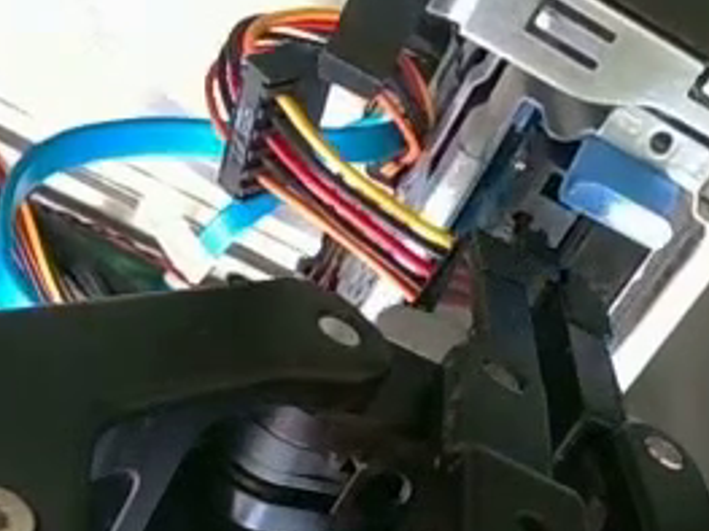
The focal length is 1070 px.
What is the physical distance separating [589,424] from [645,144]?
4.3cm

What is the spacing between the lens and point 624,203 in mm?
150

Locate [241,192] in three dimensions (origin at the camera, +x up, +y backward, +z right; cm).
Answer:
(1.1, -16.8, -1.7)

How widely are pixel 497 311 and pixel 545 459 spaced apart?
31mm

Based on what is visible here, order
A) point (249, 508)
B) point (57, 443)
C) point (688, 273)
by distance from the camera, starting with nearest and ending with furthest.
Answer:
point (57, 443) → point (249, 508) → point (688, 273)

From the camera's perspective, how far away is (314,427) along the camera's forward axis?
4.36 inches

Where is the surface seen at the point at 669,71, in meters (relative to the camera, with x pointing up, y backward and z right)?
(0.025, -0.136, 0.040)

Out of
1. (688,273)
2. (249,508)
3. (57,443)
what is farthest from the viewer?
(688,273)

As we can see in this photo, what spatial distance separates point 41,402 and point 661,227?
0.310 feet

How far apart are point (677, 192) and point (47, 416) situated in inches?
3.96

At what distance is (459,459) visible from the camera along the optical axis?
100 mm

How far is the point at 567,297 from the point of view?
0.155 m

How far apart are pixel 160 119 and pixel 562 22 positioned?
8.4 cm

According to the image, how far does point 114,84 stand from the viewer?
0.324 meters

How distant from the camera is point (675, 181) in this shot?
0.154m

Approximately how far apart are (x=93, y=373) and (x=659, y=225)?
8.8 cm

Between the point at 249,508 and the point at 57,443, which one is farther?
the point at 249,508

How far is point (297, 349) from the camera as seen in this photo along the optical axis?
0.367ft

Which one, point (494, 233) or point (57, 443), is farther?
point (494, 233)

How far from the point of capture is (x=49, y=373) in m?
0.091

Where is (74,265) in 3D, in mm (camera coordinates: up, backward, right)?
(-1, -276, -70)

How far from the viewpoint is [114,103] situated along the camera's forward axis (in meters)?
0.327
